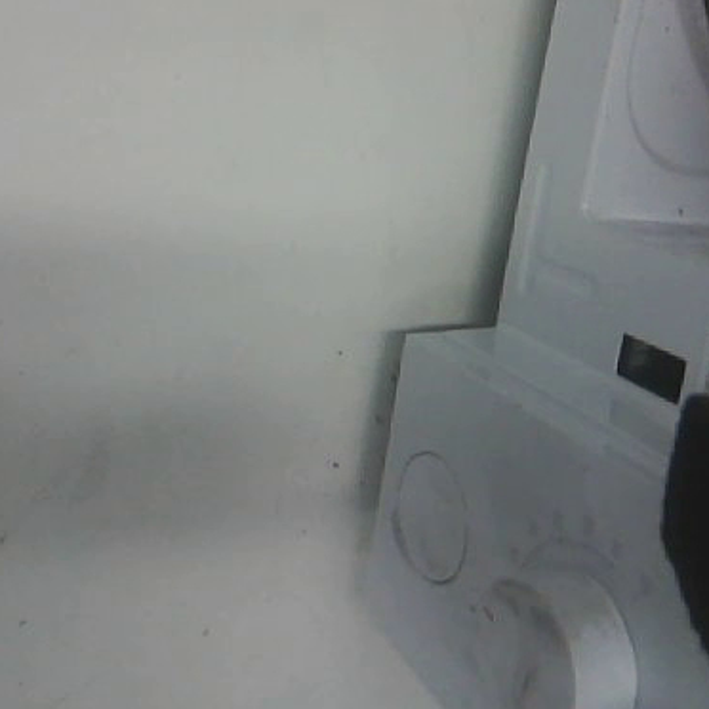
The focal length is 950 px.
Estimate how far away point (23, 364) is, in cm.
26.7
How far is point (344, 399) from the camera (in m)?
0.316
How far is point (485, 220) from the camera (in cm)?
32.6
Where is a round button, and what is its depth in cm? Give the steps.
Pixel: (431, 513)
Edges: (429, 454), (429, 580)
Size in the image = 580 - 454 = 126 px
Actual size ≈ 3.6 cm
Distance = focal length × actual size / size in the image = 950 × 3.6 / 126 = 27.1 cm
